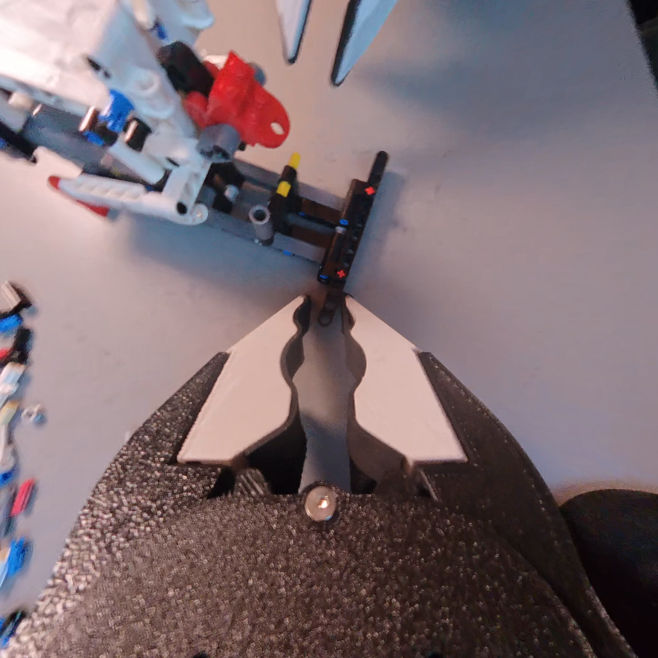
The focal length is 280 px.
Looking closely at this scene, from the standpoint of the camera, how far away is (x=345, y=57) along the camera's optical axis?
0.130 metres

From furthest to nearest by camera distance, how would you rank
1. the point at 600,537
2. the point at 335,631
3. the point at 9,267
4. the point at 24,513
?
the point at 9,267 → the point at 24,513 → the point at 600,537 → the point at 335,631

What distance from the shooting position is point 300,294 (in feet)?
0.513

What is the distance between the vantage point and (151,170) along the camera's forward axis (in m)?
0.107

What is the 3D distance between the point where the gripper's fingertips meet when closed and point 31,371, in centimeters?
17.2

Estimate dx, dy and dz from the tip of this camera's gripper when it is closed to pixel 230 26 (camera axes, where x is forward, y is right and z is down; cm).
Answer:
(3.0, -6.5, -18.6)

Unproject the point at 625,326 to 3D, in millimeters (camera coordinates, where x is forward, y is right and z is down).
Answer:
(146, 157, -1)

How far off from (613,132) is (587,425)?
0.554 ft

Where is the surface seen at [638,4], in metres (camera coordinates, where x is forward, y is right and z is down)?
(0.178, 0.199, -0.209)

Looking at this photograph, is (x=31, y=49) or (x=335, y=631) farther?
(x=31, y=49)

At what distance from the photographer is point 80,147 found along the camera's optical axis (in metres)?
0.117

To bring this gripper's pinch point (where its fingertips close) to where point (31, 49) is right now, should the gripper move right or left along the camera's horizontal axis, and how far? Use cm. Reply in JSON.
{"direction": "left", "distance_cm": 8.8}

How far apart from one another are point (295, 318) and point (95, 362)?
0.125 m

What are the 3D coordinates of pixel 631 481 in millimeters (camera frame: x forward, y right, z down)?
(135, 148, 75)

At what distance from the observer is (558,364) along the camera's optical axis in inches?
5.70

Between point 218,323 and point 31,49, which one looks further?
point 218,323

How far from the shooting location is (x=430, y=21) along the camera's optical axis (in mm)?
177

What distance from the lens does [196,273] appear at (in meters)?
0.160

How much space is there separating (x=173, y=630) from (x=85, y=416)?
0.520 ft

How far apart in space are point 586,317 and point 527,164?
0.307 feet

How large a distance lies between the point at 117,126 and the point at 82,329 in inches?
4.83

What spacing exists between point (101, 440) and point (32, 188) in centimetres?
16.1

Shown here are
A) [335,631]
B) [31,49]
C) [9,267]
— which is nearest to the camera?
[335,631]

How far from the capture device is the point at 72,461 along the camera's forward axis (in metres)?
0.147

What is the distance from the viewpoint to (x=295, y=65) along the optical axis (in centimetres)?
17.7

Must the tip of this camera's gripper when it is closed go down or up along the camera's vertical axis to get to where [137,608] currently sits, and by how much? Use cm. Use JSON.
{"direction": "down", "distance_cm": 5.5}

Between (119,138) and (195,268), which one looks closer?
(119,138)
